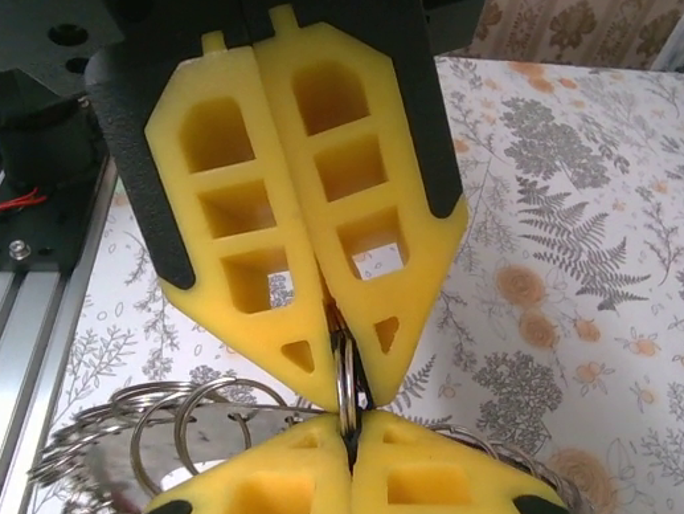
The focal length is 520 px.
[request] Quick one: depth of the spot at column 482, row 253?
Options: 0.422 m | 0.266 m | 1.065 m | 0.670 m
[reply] 0.422 m
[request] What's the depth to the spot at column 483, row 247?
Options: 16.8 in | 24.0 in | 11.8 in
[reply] 16.8 in
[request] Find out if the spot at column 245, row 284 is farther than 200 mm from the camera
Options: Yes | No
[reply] No
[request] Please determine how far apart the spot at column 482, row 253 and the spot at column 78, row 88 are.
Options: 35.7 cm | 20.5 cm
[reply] 35.7 cm
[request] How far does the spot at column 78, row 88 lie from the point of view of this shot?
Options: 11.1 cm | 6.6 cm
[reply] 11.1 cm
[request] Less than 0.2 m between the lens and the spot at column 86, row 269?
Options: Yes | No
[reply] No
